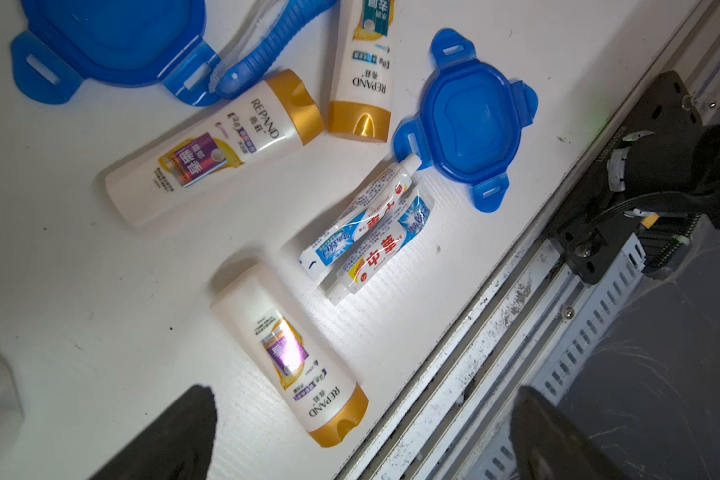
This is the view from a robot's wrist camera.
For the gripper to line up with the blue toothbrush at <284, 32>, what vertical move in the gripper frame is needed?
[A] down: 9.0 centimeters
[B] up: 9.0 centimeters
B
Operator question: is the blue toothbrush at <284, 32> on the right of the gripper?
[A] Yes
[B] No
B
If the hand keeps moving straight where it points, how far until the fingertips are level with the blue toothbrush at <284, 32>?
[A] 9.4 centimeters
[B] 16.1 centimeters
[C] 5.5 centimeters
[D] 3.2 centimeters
B
